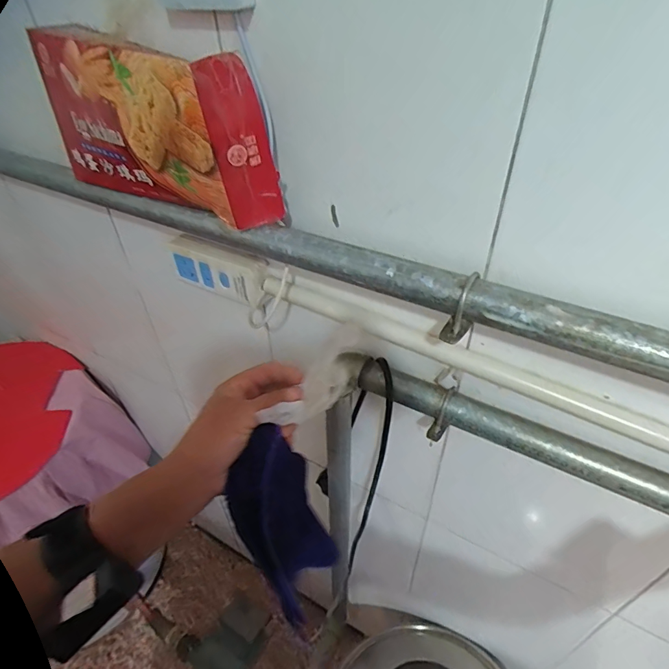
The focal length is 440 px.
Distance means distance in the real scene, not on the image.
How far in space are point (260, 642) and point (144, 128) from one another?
1037 millimetres

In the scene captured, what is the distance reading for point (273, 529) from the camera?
0.379 m

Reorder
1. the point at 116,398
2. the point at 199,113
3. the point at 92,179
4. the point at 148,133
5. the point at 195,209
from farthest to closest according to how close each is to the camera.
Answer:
the point at 116,398 > the point at 92,179 > the point at 195,209 > the point at 148,133 > the point at 199,113

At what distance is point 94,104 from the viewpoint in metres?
0.389

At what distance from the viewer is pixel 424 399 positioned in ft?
1.440

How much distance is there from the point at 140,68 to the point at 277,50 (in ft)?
0.485

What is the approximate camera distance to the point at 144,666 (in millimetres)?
1133

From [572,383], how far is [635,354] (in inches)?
4.42

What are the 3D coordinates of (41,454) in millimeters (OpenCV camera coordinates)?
(-562, 230, 846)

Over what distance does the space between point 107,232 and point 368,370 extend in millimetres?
552

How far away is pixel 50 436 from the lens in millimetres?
877

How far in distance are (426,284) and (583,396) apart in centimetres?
18.2

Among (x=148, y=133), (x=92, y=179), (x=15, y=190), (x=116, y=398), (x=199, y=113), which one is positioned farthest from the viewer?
(x=116, y=398)

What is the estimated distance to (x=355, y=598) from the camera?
1.015 meters

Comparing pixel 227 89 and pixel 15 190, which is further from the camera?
pixel 15 190

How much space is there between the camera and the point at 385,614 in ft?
3.150

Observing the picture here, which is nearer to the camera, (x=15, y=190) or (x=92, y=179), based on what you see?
(x=92, y=179)

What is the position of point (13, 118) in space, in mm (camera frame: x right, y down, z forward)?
(-333, -224, 458)

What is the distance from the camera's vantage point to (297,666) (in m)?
1.057

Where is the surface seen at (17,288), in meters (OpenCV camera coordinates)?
(-0.686, -0.100, 0.953)

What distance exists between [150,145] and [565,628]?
0.802m

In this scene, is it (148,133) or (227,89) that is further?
(148,133)

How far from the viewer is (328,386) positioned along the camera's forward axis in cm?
36.6
